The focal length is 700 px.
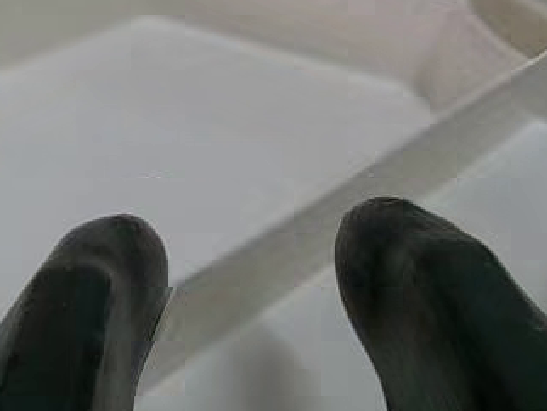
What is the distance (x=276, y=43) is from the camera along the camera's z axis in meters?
0.22

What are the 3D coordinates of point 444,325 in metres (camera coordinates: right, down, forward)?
(0.017, 0.012, 0.073)

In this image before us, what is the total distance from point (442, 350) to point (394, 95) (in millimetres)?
153

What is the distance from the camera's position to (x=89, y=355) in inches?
2.56

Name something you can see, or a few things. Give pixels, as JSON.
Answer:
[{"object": "rib", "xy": [320, 236]}]

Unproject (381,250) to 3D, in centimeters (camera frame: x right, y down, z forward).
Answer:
(1.4, 0.6, 9.3)

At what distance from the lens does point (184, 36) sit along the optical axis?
221mm

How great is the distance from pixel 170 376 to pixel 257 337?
20mm

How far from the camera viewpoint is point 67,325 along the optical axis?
0.07 m

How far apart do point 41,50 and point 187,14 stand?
0.165 feet

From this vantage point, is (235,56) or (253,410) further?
(235,56)

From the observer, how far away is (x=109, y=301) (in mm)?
73

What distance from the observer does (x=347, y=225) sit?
0.10 metres

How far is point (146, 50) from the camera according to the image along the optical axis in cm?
21.3

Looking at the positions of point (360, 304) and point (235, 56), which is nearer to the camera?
point (360, 304)

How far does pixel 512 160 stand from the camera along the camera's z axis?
0.20 metres

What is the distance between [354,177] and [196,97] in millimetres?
72
